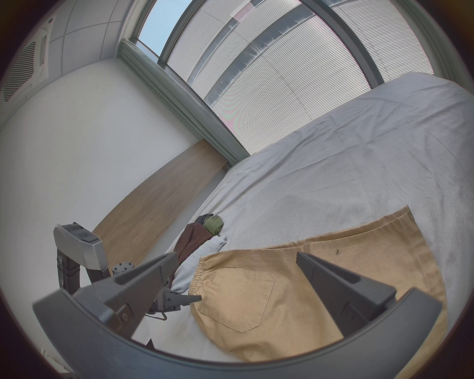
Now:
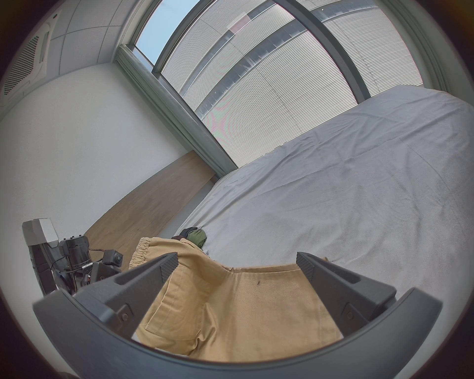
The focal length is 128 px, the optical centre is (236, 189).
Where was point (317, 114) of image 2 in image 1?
[331, 99]
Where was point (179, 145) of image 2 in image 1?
[189, 134]
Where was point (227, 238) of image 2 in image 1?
[246, 222]
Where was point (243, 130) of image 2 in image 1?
[254, 116]
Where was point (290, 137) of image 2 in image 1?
[303, 122]
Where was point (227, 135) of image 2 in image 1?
[238, 122]
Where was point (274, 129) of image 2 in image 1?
[287, 114]
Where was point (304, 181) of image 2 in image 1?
[325, 162]
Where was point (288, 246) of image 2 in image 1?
[315, 227]
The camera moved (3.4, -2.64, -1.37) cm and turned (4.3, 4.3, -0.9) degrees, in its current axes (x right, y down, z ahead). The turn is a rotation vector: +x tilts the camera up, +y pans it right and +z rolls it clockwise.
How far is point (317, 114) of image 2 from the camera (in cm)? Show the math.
Same point in image 1: (331, 99)
Lens distortion: too large to triangulate
Estimated depth ≈ 84.9 cm
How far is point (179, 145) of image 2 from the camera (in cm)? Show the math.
Same point in image 1: (189, 134)
Lens distortion: too large to triangulate
Estimated depth ≈ 137.1 cm
